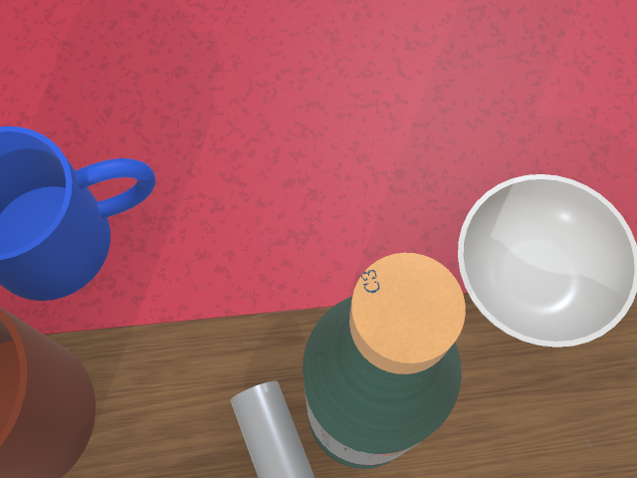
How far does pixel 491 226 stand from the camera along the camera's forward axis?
0.445 meters

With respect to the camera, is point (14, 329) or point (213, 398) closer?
point (14, 329)

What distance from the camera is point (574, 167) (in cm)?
46.9

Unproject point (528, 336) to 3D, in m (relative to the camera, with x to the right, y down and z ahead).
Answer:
(0.111, 0.052, 0.412)

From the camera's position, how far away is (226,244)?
0.453 metres

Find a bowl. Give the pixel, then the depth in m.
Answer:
(548, 260), 0.445 m

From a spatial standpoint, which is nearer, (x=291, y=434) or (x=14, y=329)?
(x=14, y=329)

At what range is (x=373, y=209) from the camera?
460 millimetres

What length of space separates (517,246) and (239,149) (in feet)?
0.575

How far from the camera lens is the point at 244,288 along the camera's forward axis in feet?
1.458

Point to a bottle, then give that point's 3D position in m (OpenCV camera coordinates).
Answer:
[385, 361], at (0.018, 0.032, 0.205)

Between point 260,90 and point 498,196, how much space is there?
0.533 feet

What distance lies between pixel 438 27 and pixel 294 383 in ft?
0.809

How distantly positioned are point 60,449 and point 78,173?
0.451ft

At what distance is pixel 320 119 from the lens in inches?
18.90

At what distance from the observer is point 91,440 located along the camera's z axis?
41.8cm

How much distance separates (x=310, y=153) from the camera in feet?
1.550

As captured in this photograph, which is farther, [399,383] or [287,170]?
[287,170]

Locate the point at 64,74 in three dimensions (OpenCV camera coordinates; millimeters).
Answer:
(-161, -104, 491)
